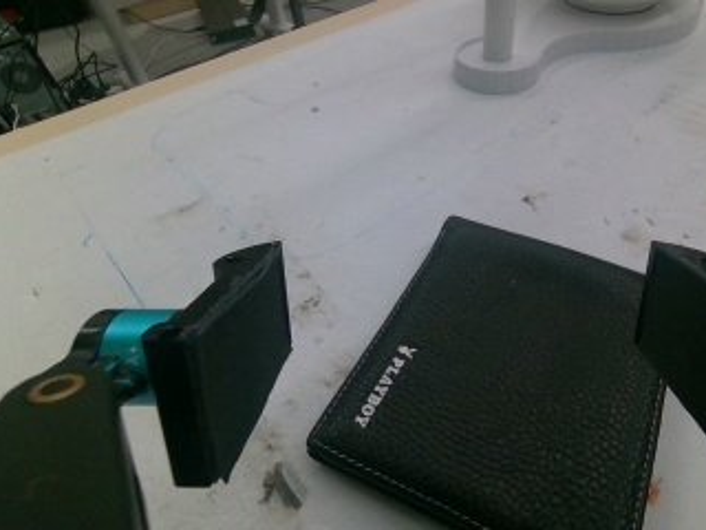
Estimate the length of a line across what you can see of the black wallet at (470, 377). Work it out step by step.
True size ≈ 9.7 cm
Edge pixels: (368, 348), (655, 429)
Apparent size = √((655 − 368)² + (429 − 348)²) = 298 px
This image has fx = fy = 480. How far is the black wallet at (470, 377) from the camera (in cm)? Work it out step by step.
Distance = focal length × true size / apparent size = 480 × 9.7 / 298 = 15.6 cm
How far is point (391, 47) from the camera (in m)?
0.370
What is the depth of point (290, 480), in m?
0.156
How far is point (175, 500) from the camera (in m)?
0.153
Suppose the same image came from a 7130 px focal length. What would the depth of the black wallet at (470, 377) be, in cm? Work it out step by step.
Distance = focal length × true size / apparent size = 7130 × 9.7 / 298 = 232.1 cm
